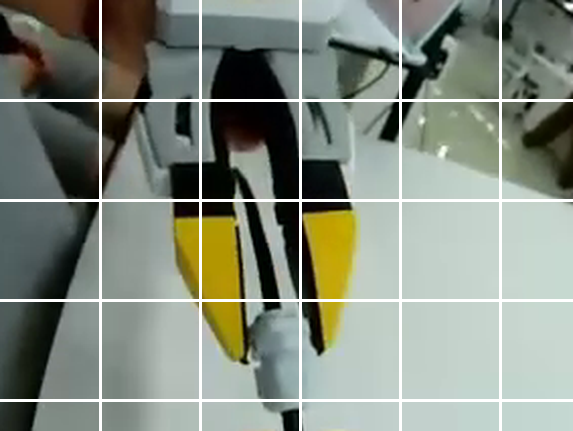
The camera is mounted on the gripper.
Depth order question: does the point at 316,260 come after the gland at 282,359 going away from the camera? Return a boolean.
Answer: true
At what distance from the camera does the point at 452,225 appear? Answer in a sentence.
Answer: The depth is 0.546 m.
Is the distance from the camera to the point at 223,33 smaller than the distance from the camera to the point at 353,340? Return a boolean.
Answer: true
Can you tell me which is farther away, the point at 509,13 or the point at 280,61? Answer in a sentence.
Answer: I think the point at 509,13.
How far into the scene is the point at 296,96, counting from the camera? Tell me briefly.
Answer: 0.182 m.
